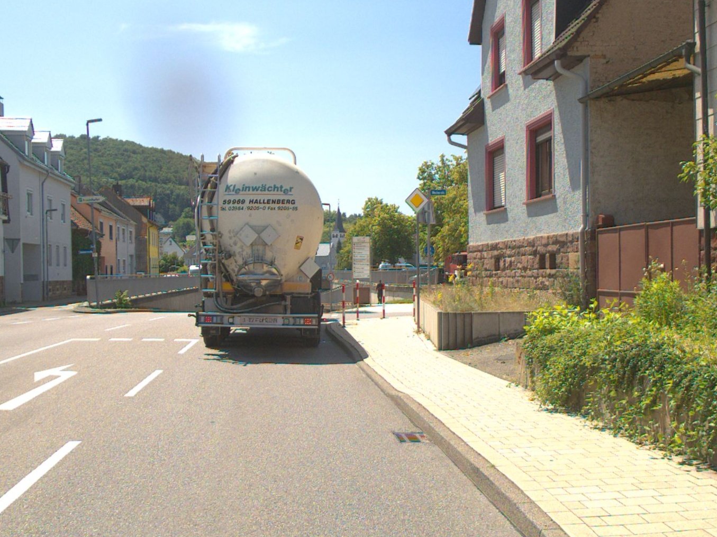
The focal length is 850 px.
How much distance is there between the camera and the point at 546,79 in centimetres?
1767

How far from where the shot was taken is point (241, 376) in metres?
13.1

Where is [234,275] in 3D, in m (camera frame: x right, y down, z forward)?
(-2.36, 0.12, 16.17)

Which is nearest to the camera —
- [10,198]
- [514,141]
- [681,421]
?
[681,421]

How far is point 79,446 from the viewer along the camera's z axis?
25.4ft

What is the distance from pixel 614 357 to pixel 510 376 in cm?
381

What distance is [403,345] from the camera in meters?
16.8

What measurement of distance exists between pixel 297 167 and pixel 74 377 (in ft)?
18.9

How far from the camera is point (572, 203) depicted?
16876mm

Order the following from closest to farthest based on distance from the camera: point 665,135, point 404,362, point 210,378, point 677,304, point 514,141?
point 677,304 < point 210,378 < point 404,362 < point 665,135 < point 514,141

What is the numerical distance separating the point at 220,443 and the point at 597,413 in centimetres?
352

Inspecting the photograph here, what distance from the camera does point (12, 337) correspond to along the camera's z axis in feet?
67.3

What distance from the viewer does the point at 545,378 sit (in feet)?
29.3

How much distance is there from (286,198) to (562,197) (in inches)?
222

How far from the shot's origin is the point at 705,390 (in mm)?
6324

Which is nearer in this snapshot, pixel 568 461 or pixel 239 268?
pixel 568 461

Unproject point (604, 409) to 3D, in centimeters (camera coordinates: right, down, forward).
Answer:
(228, 125, 799)

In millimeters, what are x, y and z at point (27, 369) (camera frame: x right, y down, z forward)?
(-5334, 1552, 13636)

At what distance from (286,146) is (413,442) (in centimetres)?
949

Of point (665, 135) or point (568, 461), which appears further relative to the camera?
point (665, 135)

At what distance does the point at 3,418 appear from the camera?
29.8ft

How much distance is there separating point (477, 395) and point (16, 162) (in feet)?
140

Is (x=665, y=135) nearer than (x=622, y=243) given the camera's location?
No
